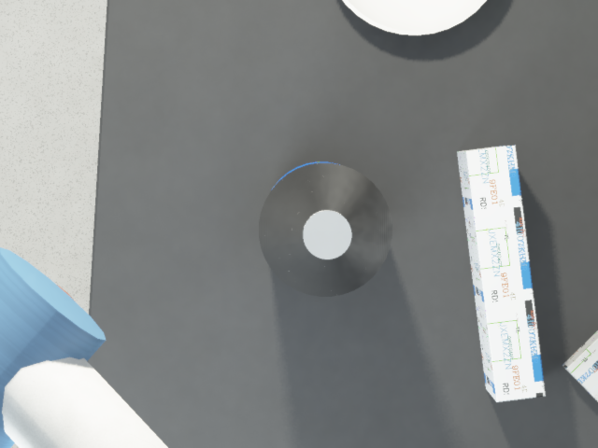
Judging from the image, how far is the surface at (71, 313) from the box at (501, 273)? Give it in m. Answer: roughly 0.46 m
depth from camera for the surface at (71, 313)
Give it in m. Answer: roughly 1.05 m
What's the straight distance from the surface at (30, 323) over to the surface at (479, 21)? Give it in m. Answer: roughly 0.59 m
Give me the depth of the box at (501, 273). Give it in m. Answer: roughly 1.42 m
Say whether the surface at (30, 323) sits closer to the lens than the surface at (479, 21) does. Write 1 for yes and 0 for no. Answer: 1
Let me know the depth of the surface at (408, 446). Give it in m. Answer: roughly 1.51 m
Check whether the surface at (548, 273) lies at a greater depth than the surface at (369, 210). Write 1 for yes and 0 for no. Answer: 1
